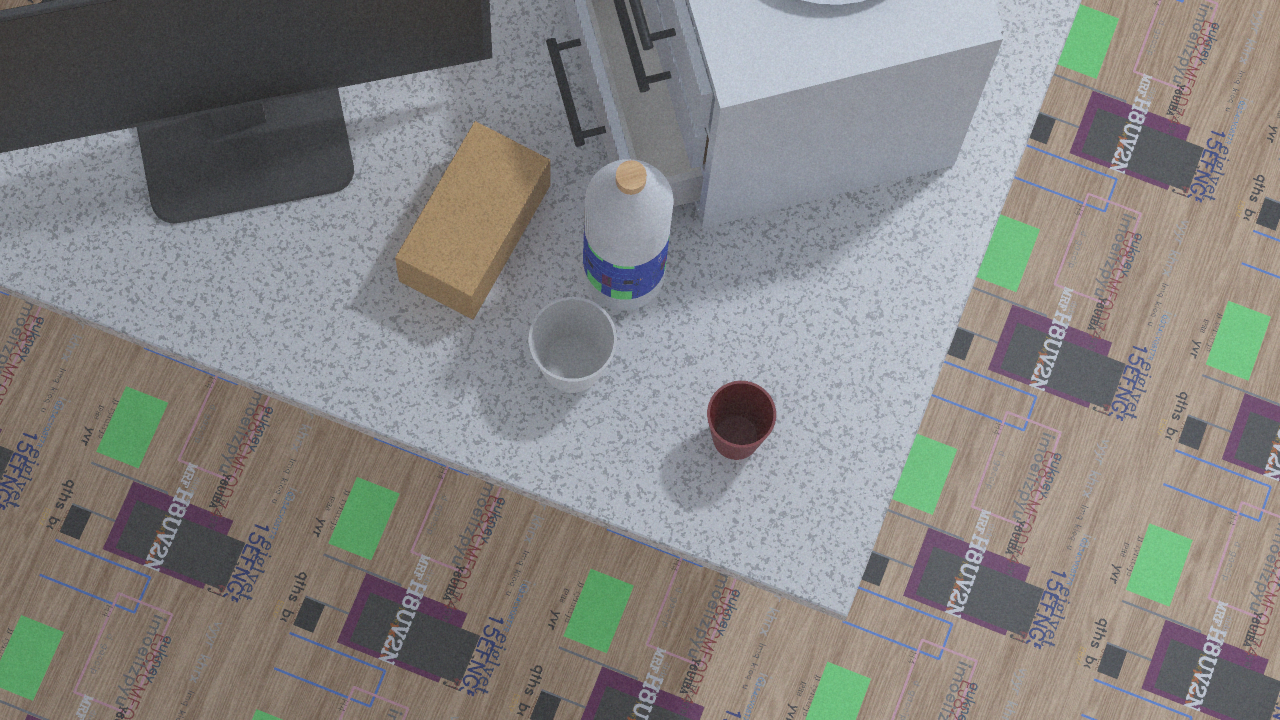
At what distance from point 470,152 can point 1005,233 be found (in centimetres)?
119.5

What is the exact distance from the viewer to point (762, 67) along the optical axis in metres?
2.890

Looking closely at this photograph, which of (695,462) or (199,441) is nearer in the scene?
(695,462)

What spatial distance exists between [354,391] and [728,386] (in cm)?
40.0

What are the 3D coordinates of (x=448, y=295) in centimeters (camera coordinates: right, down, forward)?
(-20.1, -6.8, 315.2)

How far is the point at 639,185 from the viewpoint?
9.551 feet

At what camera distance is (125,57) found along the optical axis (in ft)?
9.711

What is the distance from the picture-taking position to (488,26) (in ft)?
10.131

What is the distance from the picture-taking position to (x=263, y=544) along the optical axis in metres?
3.988

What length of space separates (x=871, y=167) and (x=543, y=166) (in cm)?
34.8

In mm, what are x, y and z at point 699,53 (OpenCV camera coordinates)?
(58, -297, 2911)

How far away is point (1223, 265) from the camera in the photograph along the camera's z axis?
413.3 cm

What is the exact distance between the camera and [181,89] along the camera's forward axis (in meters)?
3.070

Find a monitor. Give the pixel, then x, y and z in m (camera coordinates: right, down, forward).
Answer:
[220,85], at (-0.430, -0.281, 3.082)

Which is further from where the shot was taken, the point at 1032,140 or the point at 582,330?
the point at 1032,140

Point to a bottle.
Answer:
(626, 233)

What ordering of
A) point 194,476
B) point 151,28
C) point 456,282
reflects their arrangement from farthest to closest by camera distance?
point 194,476 → point 456,282 → point 151,28

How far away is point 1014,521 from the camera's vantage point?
13.209ft

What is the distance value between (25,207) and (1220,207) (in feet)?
5.698
